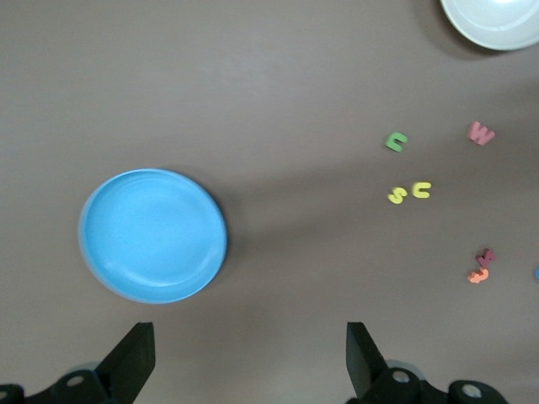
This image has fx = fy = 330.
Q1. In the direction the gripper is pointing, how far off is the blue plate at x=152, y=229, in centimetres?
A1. Roughly 31 cm ahead of the tips.

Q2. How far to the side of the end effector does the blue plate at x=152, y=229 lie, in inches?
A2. Estimate: 6 in left.

